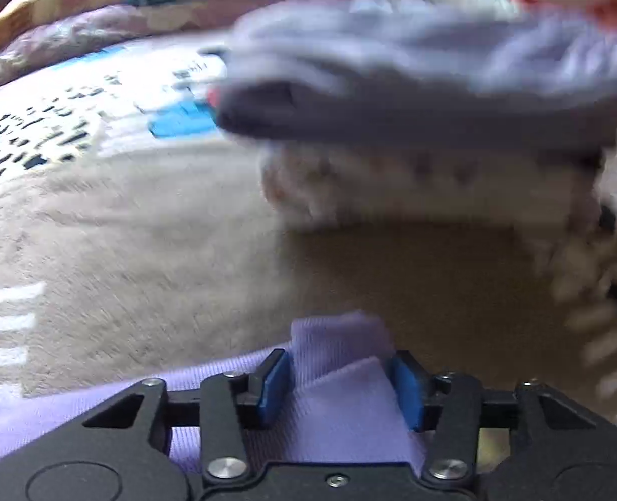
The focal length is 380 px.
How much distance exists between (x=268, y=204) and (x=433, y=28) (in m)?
0.169

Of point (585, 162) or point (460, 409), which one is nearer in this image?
point (460, 409)

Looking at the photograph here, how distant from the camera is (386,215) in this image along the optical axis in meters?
0.217

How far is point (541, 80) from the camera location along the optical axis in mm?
153

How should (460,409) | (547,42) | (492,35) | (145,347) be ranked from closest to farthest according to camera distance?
(460,409), (145,347), (547,42), (492,35)

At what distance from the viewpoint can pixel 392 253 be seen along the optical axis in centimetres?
20.6

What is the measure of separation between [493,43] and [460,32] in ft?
0.079

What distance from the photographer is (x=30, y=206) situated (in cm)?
24.7

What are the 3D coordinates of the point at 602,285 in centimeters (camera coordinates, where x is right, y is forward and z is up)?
(19.1, 18.9, -2.0)

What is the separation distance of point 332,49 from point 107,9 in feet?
2.919

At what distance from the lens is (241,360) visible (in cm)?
15.4

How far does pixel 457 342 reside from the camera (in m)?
0.166

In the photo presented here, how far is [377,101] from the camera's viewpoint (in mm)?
152

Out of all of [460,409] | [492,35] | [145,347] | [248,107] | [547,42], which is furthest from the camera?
[492,35]

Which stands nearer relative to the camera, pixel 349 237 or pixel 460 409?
pixel 460 409

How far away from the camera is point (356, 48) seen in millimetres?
157

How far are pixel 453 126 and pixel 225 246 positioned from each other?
0.137 meters

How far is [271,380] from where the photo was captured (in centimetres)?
10.5

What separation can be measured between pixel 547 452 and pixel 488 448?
0.082 meters

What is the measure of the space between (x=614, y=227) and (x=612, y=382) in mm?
147

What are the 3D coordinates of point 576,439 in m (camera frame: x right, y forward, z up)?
(0.054, 0.055, -0.038)

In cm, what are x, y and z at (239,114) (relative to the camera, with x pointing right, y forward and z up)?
(-2.8, 14.3, 5.5)
